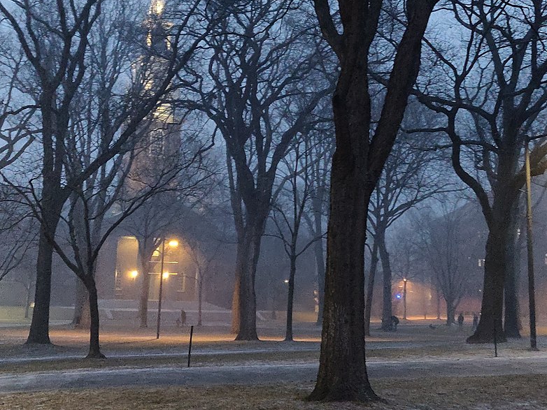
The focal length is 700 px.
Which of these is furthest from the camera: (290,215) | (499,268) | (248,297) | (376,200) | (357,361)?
(290,215)

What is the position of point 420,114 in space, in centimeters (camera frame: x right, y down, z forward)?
(825, -511, 3883)

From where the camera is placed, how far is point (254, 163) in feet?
112

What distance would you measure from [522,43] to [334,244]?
16801 millimetres

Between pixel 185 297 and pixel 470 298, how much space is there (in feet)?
106

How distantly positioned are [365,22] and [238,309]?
21.5m

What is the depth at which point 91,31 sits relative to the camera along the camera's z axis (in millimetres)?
33578

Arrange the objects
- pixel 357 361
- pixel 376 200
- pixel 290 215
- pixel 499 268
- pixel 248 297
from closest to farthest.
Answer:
pixel 357 361
pixel 499 268
pixel 248 297
pixel 376 200
pixel 290 215

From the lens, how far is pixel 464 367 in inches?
655

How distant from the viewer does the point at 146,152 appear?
1612 inches

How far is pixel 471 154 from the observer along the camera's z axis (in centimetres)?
3287

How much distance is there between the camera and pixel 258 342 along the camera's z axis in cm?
2841

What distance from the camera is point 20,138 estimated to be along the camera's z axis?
113 feet

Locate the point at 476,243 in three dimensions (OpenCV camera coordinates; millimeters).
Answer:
(21016, 3943, 72190)

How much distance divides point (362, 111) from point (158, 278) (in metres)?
62.4

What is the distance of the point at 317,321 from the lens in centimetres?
5576

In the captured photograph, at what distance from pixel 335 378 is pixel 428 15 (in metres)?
5.90

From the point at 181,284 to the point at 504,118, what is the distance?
168 feet

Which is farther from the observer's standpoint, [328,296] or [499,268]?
[499,268]

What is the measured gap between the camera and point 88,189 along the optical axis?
30229 millimetres

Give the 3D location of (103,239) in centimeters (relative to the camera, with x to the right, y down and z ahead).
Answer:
(-524, 105, 2165)

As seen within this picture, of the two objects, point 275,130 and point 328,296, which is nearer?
point 328,296
